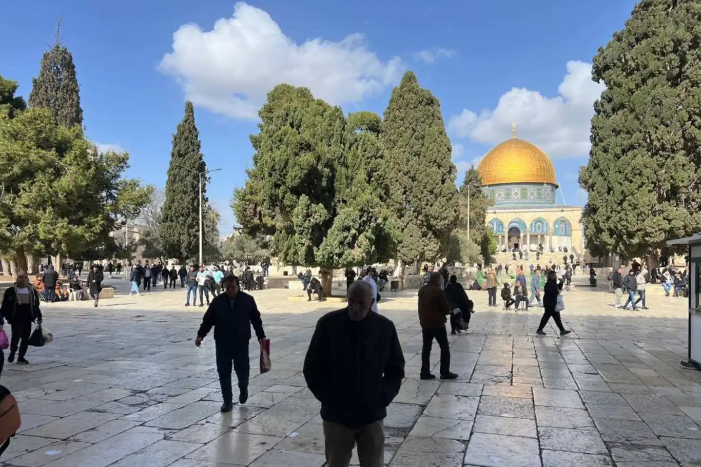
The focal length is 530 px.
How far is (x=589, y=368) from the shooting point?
323 inches

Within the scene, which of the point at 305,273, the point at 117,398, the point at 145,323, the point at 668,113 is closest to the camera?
the point at 117,398

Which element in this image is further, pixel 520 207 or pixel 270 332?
pixel 520 207

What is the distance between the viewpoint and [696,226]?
26.4 m

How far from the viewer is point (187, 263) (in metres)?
41.1

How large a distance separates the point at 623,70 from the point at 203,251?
104 ft

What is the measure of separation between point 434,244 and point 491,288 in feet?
40.6

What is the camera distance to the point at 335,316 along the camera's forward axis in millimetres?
2926

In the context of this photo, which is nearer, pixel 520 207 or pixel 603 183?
pixel 603 183

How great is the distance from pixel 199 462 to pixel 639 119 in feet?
99.5

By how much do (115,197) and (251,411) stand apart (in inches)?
907

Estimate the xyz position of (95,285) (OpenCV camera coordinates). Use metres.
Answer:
(-8.65, 1.77, 17.97)

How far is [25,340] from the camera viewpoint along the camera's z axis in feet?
26.8

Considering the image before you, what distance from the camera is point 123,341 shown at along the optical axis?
34.8 feet

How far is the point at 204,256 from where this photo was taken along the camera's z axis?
43.7 meters

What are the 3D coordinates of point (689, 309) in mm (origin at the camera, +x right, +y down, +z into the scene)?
(5279, 1185, 8227)

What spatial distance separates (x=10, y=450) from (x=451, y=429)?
12.7 feet

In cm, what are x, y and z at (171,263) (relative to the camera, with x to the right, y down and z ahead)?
(-1501, 252, 4441)

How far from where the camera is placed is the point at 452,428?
5.14m

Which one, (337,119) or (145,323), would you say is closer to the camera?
(145,323)

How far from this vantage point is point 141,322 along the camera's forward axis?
1372 centimetres

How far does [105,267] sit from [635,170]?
1943 inches

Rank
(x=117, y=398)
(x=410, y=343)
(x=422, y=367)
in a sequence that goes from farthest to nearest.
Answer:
1. (x=410, y=343)
2. (x=422, y=367)
3. (x=117, y=398)
